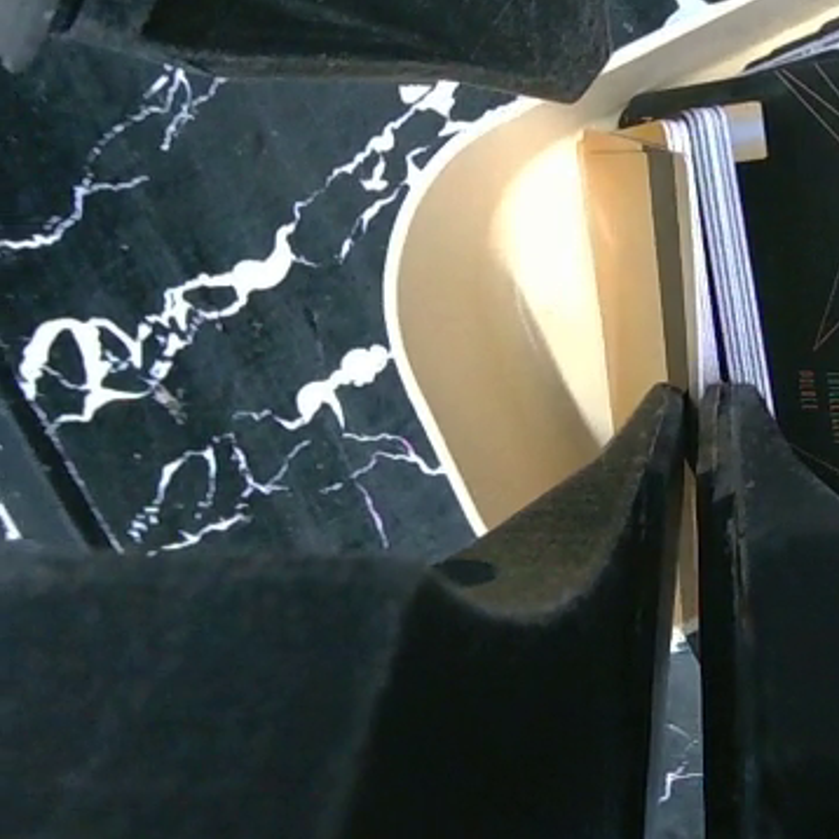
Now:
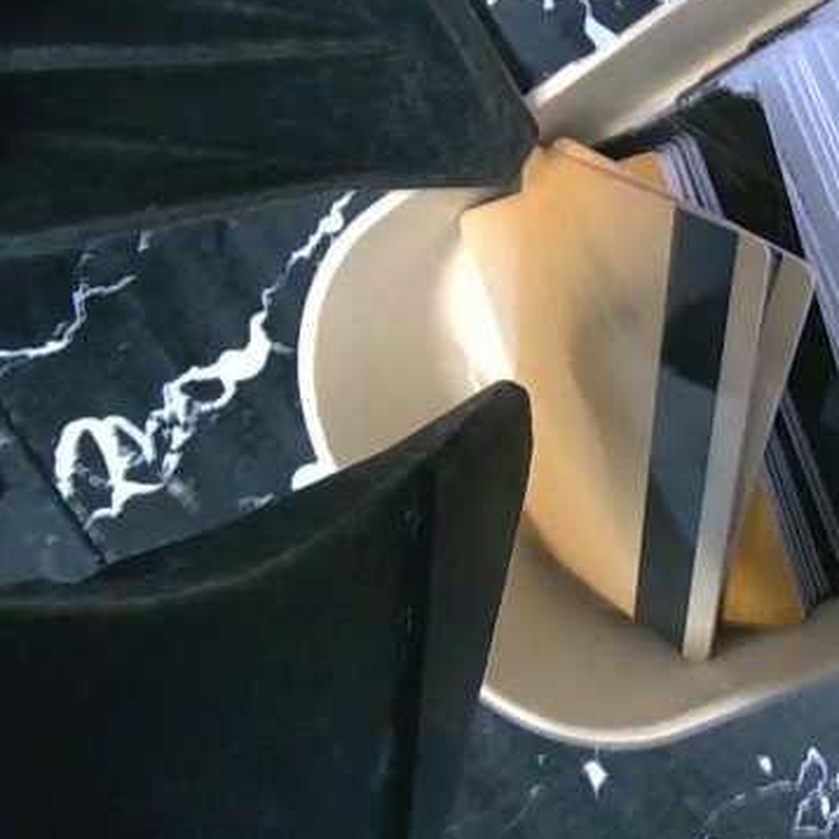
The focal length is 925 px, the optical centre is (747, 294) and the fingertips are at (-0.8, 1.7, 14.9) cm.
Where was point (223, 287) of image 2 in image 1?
[252, 194]
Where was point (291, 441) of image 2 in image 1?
[304, 356]
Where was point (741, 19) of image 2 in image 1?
[824, 2]
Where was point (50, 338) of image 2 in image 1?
[38, 232]
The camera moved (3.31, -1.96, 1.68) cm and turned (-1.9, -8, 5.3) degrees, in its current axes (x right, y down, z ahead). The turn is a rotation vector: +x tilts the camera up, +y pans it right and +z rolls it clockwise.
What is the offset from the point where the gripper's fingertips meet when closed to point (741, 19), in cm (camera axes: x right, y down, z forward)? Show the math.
In image 1: (824, 2)
Lens distortion: small
Corrected for the turn = (824, 2) rotated by (1.9, 8, -5.3) degrees = (928, -50)
Disparity in x = 928 - 741 = 187 px
Pixels from centre = 928 - 747 = 181 px
Depth = (focal length · move right - pixels from centre · move ahead) / disparity = (925 · 3.31 - 181 · 1.68) / 187 = (3061.75 - 304.08) / 187 = 2757.67 / 187 = 14.7 cm
Right of the camera = (x - centre x) · depth / focal length = (741 - 747) · 14.7 / 925 = -0.1 cm
Down from the camera = (y - centre y) · depth / focal length = (19 - 294) · 14.7 / 925 = -4.4 cm
Offset = (right, down, depth) - fingertips = (-0.1, -4.4, 14.7) - (-0.8, 1.7, 14.9) = (0.7, -6.1, -0.2) cm
Between the fingers? no
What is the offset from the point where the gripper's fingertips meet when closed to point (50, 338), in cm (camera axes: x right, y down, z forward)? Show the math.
In image 1: (38, 232)
Lens distortion: small
Corrected for the turn = (38, 232) rotated by (1.9, 8, -5.3) degrees = (220, 262)
Disparity in x = 220 - 50 = 170 px
Pixels from centre = 220 - 747 = -527 px
Depth = (focal length · move right - pixels from centre · move ahead) / disparity = (925 · 3.31 - (-527) · 1.68) / 170 = (3061.75 - (-885.36)) / 170 = 3947.11 / 170 = 23.2 cm
Right of the camera ≈ -17.7 cm
Down from the camera ≈ 1.1 cm
Offset = (right, down, depth) - fingertips = (-17.7, 1.1, 23.2) - (-0.8, 1.7, 14.9) = (-16.9, -0.6, 8.3) cm
Between the fingers? no
